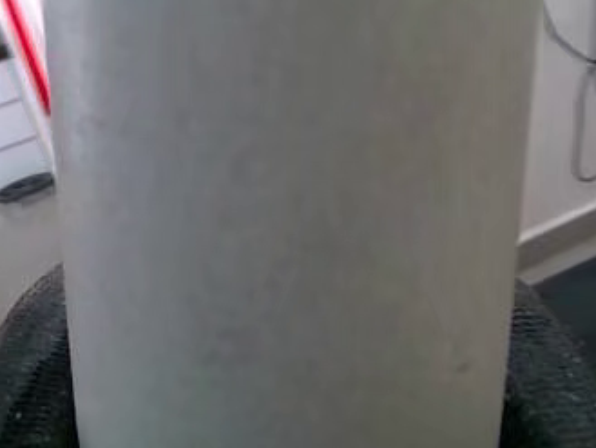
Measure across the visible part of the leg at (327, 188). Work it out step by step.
Physical size ≈ 3.7 cm
Opposite edges: (60, 188), (522, 188)
Size in the image = 522 - 60 = 462 px
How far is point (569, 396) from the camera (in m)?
0.062
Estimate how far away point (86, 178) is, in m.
0.057
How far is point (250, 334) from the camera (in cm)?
5.3
